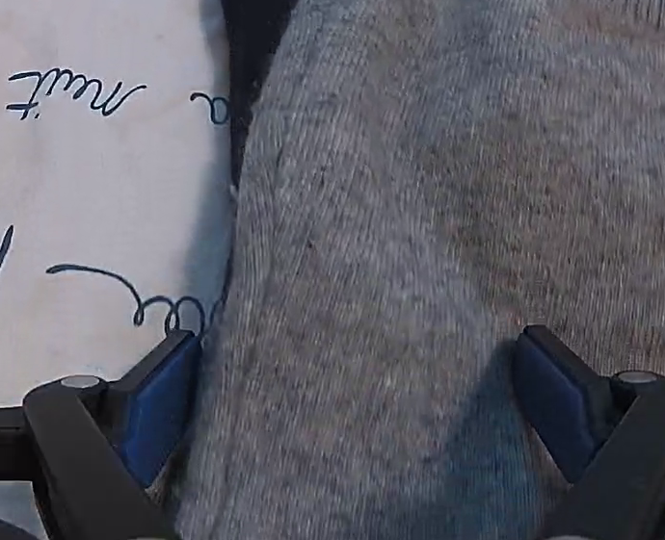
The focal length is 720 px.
Input: Guess how far the spot seen at <257, 13> is from the lens. (Unit: m) Digits only.
Output: 0.200
Input: Along the viewing direction, how far away is the spot at pixel <540, 243>? (Unit: m) Digits only.
Output: 0.164
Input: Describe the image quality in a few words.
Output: Slightly soft and grainy, with dim lighting.
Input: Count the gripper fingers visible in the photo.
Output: Two gripper fingers are visible.
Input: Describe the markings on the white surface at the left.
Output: It has dark blue, cursive-style writing that appears upside down.
